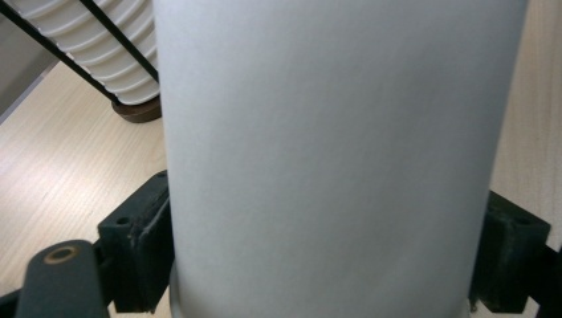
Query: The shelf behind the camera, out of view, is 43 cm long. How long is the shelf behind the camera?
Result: 43 cm
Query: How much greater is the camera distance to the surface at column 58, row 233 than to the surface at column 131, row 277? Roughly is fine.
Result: roughly 16 cm
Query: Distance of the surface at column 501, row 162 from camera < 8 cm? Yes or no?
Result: no
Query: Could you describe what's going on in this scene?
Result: A large, smooth, pale grey object fills the middle of the view, with black gripper parts on either side of it. Behind it is a light wood-grain surface, and at the upper left there is a white ribbed item with dark bars and a brown base.
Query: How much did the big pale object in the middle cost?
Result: Can't tell from the photo.
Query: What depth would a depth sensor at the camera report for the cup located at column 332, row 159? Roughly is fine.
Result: roughly 5 cm
